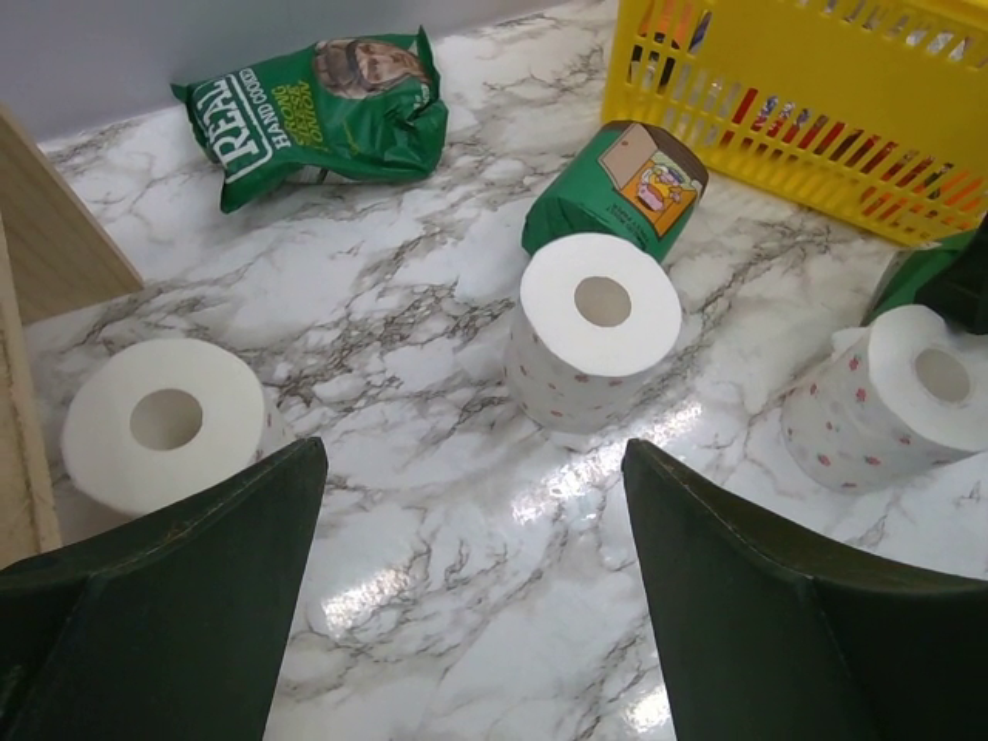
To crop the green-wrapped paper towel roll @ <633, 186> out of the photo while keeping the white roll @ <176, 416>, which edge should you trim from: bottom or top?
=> top
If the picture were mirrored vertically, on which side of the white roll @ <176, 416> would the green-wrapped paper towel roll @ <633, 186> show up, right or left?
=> right
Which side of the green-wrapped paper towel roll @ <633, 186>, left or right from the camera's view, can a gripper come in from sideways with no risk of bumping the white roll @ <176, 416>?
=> right
